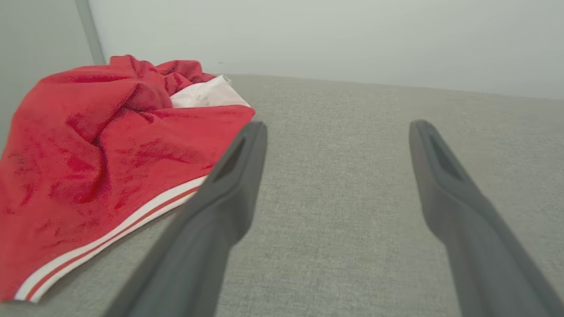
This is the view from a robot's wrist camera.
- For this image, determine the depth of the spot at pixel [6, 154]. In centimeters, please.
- roughly 30.9 cm
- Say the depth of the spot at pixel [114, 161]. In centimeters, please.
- roughly 31.1 cm
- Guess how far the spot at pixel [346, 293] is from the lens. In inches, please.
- roughly 9.2 in
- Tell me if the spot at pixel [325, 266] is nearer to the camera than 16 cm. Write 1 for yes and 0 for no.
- 0
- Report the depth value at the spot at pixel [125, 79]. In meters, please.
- roughly 0.356 m
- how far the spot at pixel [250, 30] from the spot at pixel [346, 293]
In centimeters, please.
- roughly 59.3 cm
